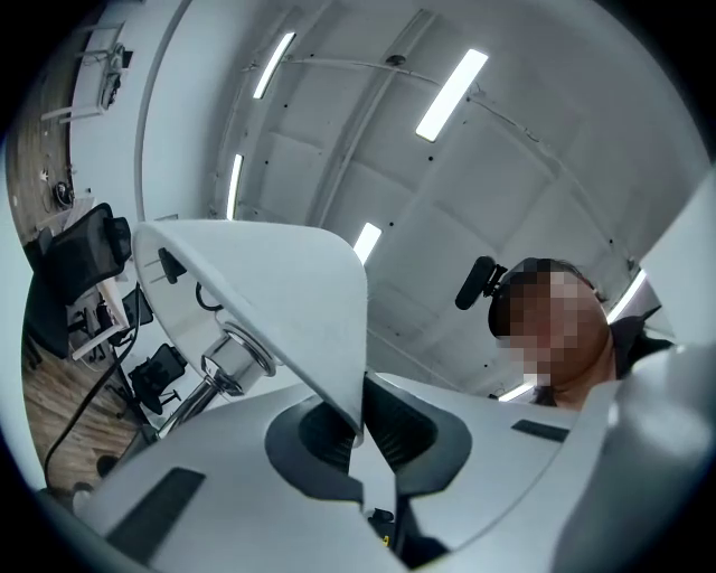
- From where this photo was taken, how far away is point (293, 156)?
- 2365 mm
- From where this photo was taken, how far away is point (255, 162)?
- 2468 mm
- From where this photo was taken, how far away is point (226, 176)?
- 2675 mm
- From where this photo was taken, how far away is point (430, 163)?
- 1911 mm
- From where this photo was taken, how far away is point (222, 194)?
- 2870 mm
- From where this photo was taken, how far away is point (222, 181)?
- 2740 mm
